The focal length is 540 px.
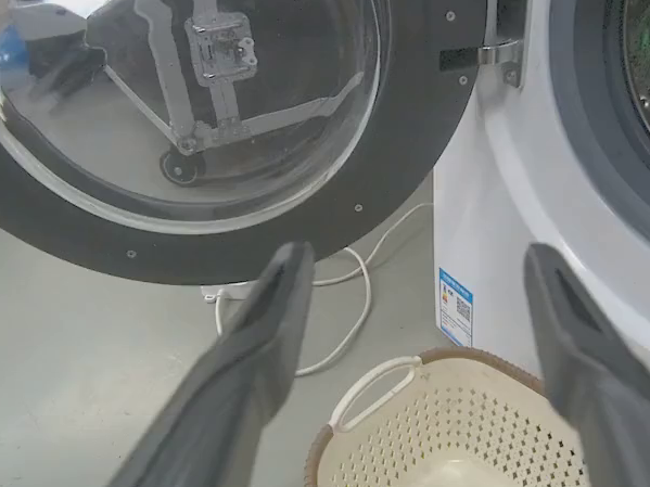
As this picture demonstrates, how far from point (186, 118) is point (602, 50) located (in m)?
0.338

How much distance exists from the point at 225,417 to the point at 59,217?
0.443m

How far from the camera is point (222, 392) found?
79 mm

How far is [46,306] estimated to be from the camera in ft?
3.235

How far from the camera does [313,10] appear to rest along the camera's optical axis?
357 mm

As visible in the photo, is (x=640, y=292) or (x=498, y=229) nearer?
(x=640, y=292)

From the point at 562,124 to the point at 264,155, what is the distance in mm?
257

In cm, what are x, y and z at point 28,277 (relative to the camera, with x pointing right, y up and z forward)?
(-55.2, -6.3, 107.7)

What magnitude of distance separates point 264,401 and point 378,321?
2.483ft

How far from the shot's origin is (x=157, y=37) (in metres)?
0.373

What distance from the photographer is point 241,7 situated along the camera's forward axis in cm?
36.0

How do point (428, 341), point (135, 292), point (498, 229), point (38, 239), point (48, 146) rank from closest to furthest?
point (48, 146) < point (38, 239) < point (498, 229) < point (428, 341) < point (135, 292)

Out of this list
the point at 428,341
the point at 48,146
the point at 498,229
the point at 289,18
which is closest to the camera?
the point at 289,18

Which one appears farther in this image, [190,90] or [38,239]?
[38,239]

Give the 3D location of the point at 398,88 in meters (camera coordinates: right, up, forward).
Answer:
(0.062, 0.132, 0.443)

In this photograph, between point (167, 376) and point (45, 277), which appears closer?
point (167, 376)

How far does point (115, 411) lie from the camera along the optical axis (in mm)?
765

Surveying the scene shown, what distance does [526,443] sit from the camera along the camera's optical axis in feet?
1.751

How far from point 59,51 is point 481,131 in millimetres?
361

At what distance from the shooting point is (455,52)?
1.442ft

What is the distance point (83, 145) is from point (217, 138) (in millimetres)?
96

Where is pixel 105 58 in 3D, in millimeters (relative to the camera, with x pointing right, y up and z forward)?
(-148, 127, 381)

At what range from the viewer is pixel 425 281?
35.20 inches
